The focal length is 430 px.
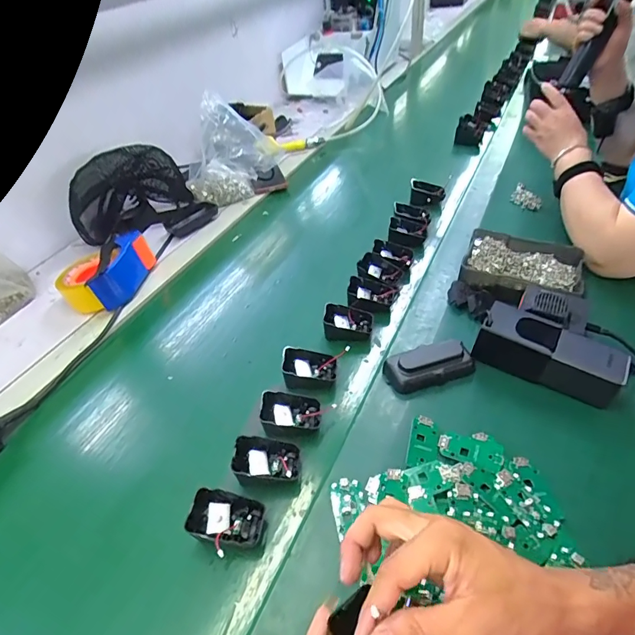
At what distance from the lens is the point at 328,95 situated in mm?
1403

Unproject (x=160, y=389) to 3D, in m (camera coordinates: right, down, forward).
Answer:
(-0.206, 0.094, 0.558)

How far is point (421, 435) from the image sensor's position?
18.36 inches

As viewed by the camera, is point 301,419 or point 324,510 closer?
point 324,510

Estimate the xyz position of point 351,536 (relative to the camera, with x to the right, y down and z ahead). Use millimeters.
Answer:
(23, 150, 290)

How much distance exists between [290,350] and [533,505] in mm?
309

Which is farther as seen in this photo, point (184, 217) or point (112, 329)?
point (184, 217)

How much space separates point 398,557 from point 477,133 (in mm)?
1120

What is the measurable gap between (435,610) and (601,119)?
0.90m

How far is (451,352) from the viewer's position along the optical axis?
0.52 meters

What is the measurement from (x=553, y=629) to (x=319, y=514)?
22.1 cm

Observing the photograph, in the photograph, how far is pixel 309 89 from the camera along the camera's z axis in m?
1.44

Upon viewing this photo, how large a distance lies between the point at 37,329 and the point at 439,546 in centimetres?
67.4

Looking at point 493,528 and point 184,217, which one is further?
point 184,217

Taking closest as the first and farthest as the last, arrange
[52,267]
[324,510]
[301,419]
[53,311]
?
[324,510]
[301,419]
[53,311]
[52,267]

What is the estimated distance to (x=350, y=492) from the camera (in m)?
0.43

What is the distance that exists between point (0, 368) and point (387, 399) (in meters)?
0.55

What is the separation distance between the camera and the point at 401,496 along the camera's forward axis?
416mm

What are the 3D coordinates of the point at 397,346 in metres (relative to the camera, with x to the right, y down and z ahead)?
(0.105, 0.038, 0.560)

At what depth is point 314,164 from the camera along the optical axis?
1120 millimetres

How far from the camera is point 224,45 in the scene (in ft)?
3.97

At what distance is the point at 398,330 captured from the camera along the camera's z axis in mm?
599

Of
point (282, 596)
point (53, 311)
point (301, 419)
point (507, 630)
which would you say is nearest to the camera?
point (507, 630)
